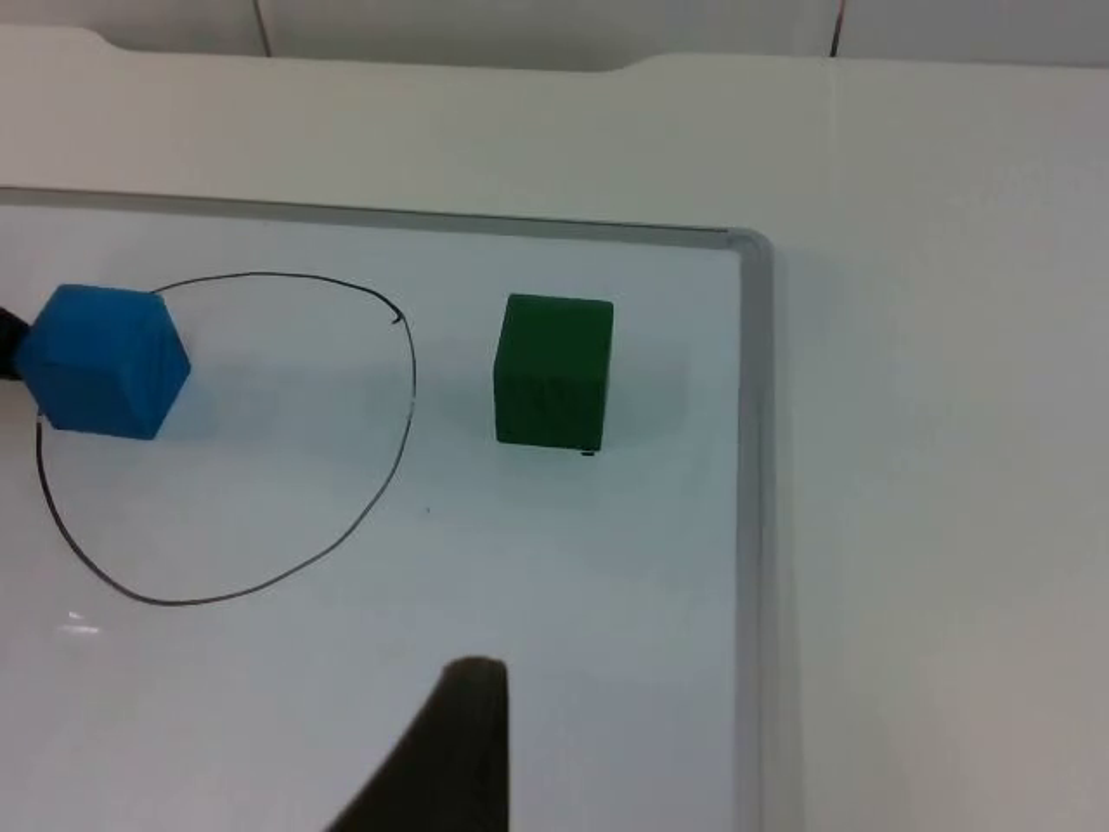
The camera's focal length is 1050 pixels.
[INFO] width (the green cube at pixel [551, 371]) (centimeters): 5.0
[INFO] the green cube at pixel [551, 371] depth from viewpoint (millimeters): 450
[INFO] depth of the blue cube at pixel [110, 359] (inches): 17.9
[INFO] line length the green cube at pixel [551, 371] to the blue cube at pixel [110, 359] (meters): 0.189
